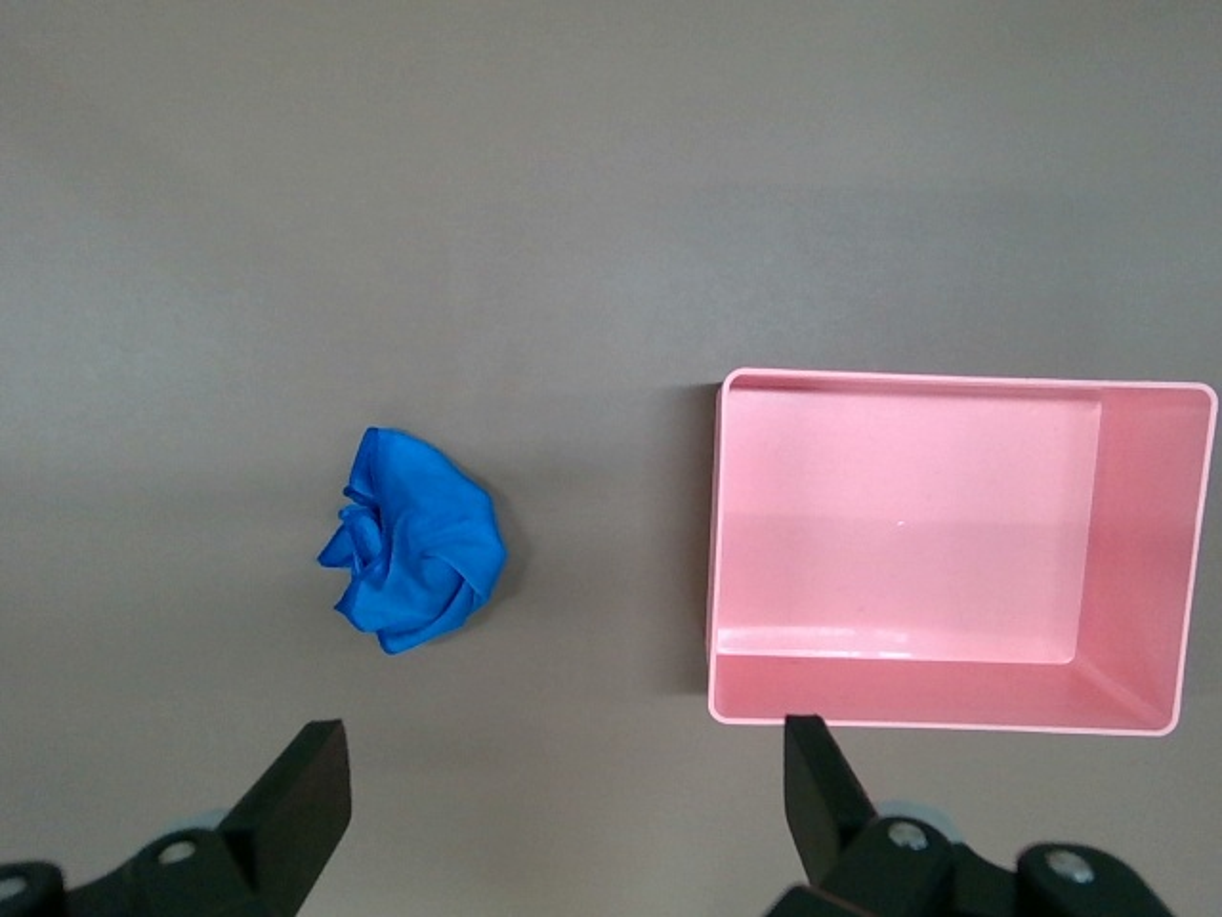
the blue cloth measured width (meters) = 0.129
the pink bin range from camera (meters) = 0.590
